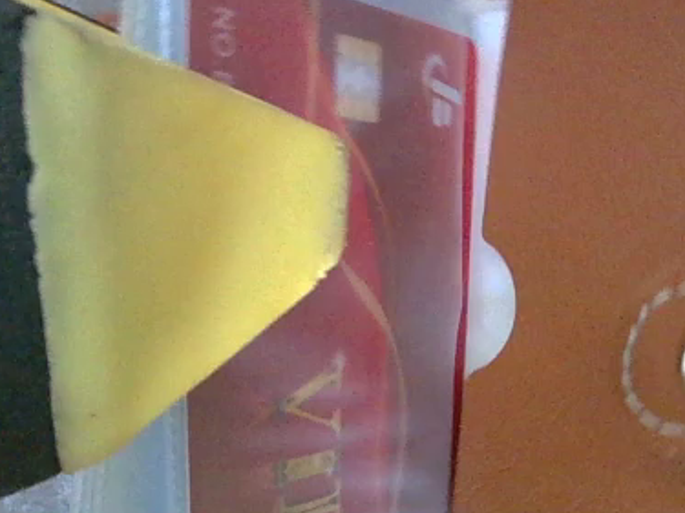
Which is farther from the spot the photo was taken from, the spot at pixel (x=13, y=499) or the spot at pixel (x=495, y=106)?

The spot at pixel (x=13, y=499)

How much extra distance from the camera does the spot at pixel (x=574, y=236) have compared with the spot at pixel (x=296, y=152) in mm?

42 mm

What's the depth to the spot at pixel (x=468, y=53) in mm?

119 mm

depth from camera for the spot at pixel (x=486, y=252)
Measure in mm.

119 mm

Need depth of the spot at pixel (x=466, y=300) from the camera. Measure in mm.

120 mm

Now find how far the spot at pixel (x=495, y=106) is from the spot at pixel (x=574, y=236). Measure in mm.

25 mm

